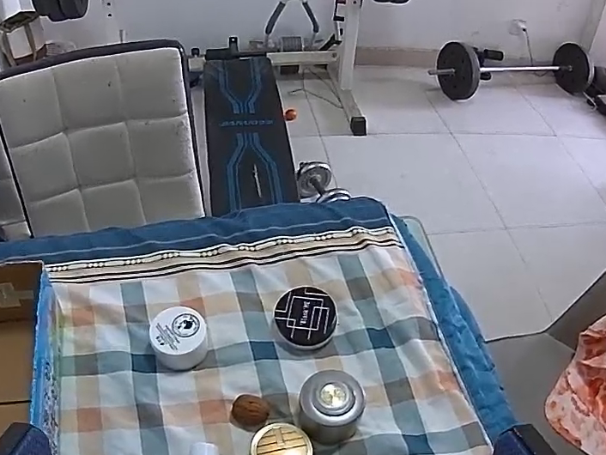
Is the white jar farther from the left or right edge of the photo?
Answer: right
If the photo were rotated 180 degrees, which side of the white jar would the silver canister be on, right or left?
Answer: left
